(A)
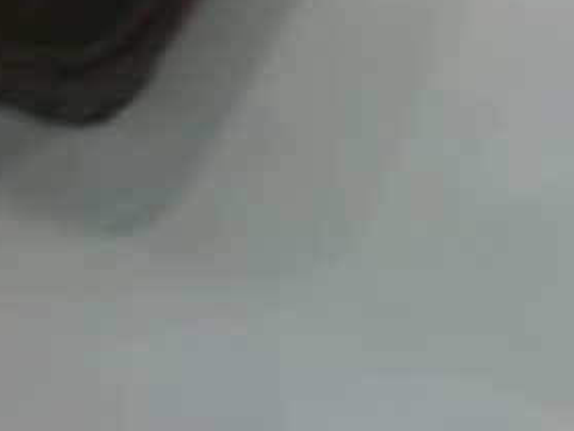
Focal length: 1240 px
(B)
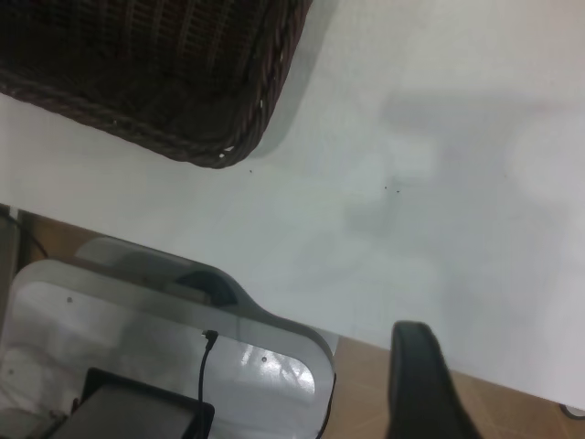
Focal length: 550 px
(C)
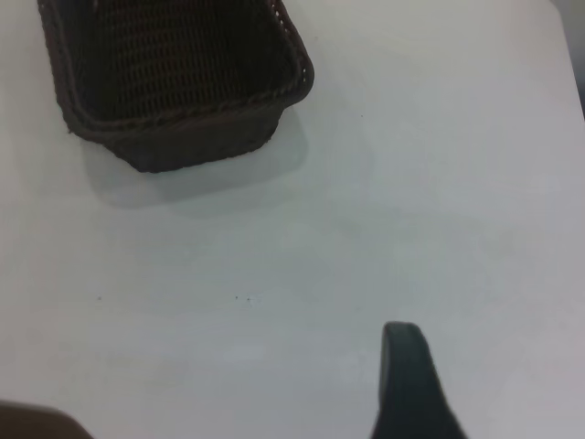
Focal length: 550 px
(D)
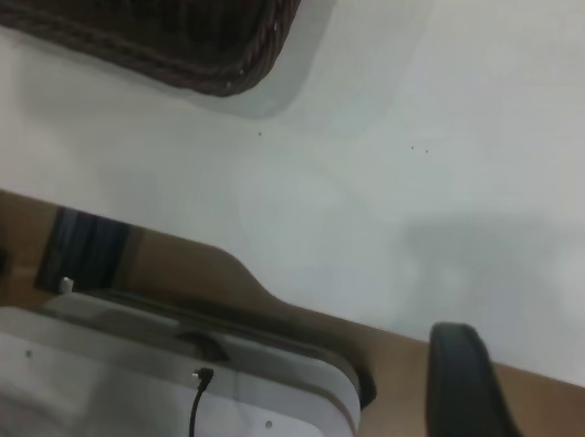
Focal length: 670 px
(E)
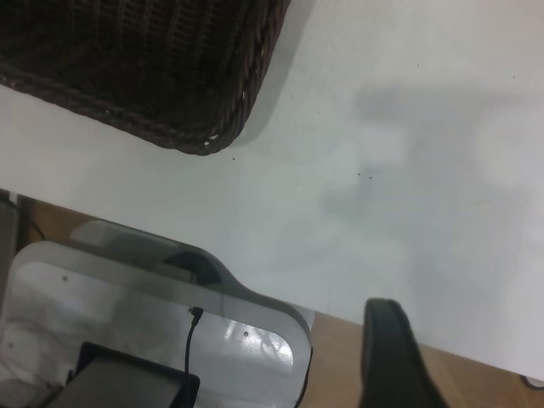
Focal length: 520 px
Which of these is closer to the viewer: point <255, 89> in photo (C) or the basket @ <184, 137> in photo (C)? basket @ <184, 137> in photo (C)
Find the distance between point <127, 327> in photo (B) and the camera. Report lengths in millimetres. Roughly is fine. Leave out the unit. 818
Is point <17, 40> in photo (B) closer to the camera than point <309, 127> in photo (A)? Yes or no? yes
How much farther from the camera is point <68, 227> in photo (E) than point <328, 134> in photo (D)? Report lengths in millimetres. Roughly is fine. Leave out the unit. 975
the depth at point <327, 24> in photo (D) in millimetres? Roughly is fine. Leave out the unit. 462
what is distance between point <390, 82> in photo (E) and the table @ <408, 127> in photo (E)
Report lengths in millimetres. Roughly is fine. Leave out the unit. 38
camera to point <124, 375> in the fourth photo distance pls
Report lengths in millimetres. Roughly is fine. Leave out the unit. 803
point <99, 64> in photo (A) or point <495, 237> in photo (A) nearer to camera point <99, 64> in photo (A)
